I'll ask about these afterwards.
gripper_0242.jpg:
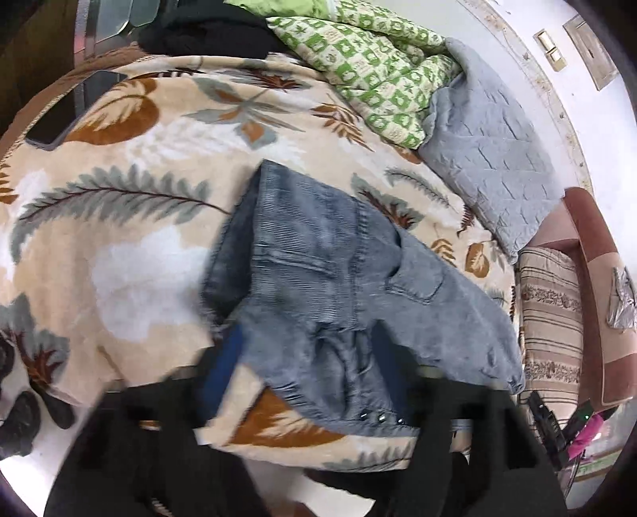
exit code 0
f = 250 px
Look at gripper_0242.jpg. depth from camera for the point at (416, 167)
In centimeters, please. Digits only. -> 49.6
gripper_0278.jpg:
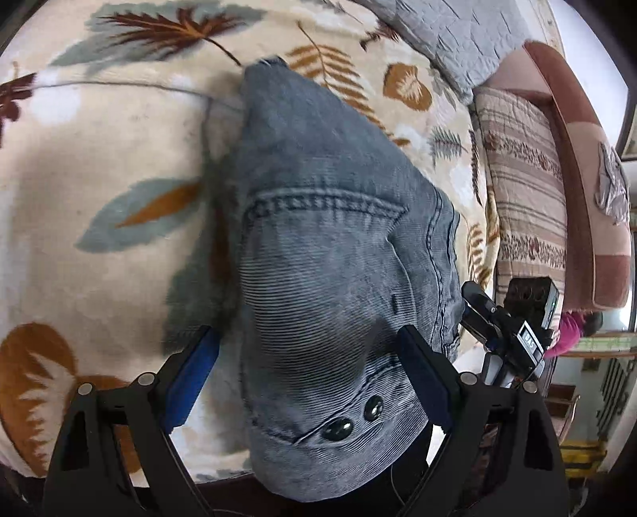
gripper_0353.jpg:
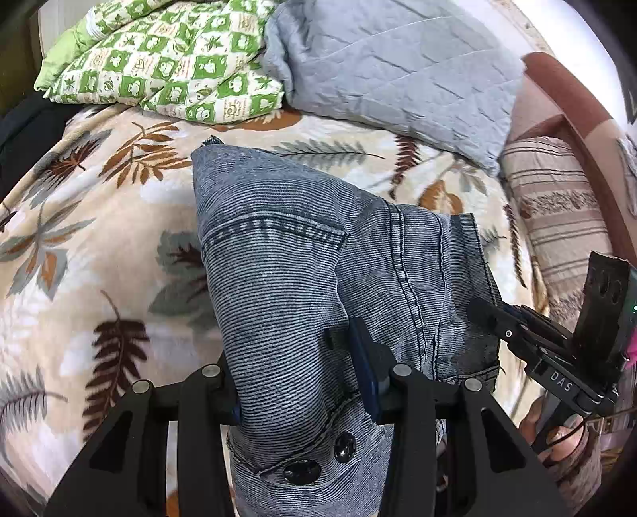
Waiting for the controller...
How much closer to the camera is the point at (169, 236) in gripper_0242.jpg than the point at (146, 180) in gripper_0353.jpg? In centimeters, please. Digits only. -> 4.6
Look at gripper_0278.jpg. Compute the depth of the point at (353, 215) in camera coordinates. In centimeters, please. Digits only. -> 9.5
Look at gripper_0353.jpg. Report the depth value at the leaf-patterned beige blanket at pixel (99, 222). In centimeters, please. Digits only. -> 20.0
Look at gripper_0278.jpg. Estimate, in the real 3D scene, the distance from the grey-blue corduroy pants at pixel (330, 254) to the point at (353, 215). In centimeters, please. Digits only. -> 1.9
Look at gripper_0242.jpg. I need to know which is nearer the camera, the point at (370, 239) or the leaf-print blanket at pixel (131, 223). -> leaf-print blanket at pixel (131, 223)
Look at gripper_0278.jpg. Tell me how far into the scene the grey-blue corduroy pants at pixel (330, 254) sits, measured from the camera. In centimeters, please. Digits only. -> 9.1
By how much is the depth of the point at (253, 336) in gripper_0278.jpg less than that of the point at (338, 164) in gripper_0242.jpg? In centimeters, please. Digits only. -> 25.6
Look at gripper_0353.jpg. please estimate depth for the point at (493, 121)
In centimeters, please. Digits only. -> 37.4
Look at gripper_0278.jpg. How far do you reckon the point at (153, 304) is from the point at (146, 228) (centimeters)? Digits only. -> 3.7
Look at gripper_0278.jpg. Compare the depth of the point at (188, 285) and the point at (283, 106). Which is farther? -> point at (188, 285)
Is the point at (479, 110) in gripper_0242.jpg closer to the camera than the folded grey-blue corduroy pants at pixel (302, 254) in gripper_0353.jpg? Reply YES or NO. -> NO
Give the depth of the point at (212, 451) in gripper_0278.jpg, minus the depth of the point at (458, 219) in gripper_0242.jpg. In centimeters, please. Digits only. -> -40.1
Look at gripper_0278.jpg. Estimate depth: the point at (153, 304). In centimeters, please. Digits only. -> 10.1
